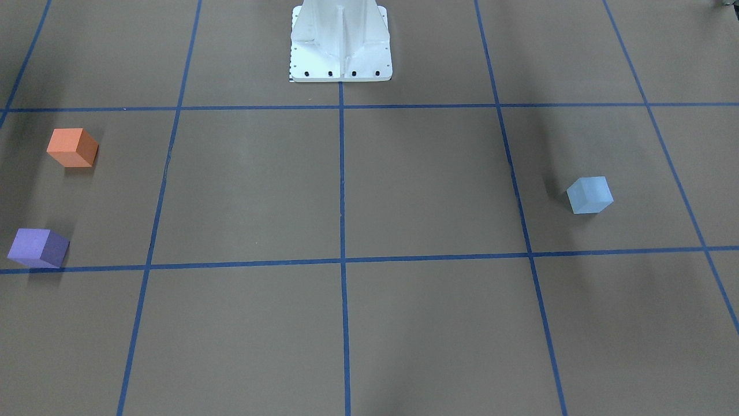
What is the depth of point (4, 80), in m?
0.971
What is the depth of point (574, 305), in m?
0.816
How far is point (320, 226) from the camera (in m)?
0.862
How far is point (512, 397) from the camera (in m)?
0.739
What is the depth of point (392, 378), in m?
0.747
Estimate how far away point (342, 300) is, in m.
0.803
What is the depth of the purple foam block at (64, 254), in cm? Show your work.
Edge pixels: (60, 268), (68, 240)
True span: about 5.7 cm
Apparent span = sqrt((68 - 60)^2 + (268 - 240)^2) = 29 px
Focal length: about 400 px
Distance from the camera = focal length * true span / apparent span = 400 * 5.7 / 29 = 78.6 cm
